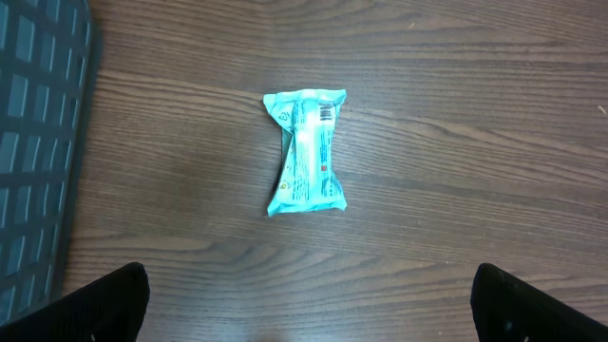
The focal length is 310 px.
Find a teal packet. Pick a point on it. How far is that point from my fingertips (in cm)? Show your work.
Where the fingertips would meet: pixel (302, 281), depth ≈ 9.5 cm
Teal packet: pixel (305, 109), depth ≈ 30.4 cm
Forward = object depth - fingertip depth = 30.4 - 9.5 = 20.9 cm
Right of the fingertips ≈ 0.1 cm
Down from the fingertips ≈ -9.5 cm
Distance = √(forward² + right² + down²) = √(20.9² + 0.1² + (-9.5)²) = 23.0 cm
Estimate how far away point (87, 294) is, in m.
0.072
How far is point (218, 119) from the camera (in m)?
0.325
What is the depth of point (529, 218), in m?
0.370
